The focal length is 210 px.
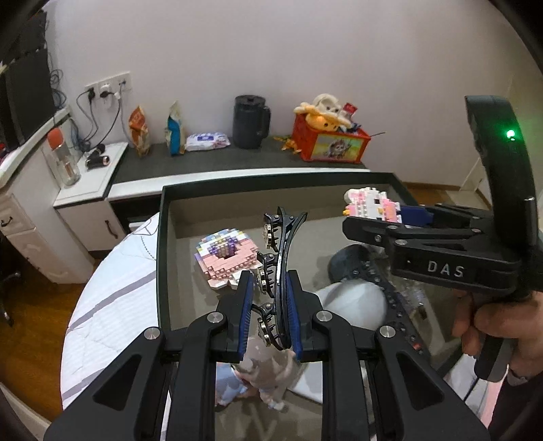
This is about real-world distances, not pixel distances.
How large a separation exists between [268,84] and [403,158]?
122.3cm

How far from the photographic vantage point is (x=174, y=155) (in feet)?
2.700

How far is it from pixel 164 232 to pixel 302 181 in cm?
14.5

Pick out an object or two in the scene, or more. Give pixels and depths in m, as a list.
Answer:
- white striped cloth (112,288): 0.158 m
- small doll (261,377): 0.107 m
- dark-rimmed box (160,258): 0.133 m

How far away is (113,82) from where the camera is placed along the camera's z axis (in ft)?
1.880

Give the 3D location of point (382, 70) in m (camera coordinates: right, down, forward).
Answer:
(0.639, -0.843, 0.787)

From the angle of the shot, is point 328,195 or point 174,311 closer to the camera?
point 174,311

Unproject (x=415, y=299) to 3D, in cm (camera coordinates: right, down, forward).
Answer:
(15.6, 8.0, 16.7)

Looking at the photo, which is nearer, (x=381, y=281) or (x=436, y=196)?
(x=381, y=281)

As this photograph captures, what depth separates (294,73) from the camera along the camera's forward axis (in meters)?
0.784

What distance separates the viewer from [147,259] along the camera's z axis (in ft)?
0.615

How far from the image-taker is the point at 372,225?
0.459 feet

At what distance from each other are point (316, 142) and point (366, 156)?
2.147ft

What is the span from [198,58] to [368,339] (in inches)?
38.80

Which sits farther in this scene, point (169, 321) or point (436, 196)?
point (436, 196)

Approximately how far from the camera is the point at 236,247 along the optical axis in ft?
0.581

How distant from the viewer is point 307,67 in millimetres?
766

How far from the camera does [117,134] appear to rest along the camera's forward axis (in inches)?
30.29
